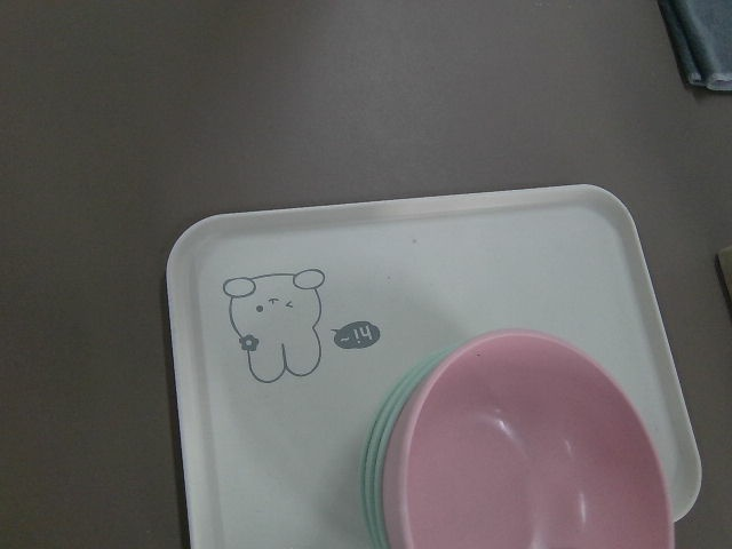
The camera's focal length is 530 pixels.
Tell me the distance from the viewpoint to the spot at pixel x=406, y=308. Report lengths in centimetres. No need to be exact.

33 centimetres.

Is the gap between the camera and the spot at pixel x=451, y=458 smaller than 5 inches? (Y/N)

N.

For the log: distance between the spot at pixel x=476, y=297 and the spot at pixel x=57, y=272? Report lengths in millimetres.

244 millimetres.

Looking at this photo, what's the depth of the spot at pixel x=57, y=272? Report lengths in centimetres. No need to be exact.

29 centimetres.

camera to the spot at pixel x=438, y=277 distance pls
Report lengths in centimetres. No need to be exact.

34 centimetres.

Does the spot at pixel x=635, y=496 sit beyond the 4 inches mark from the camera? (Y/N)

Y.

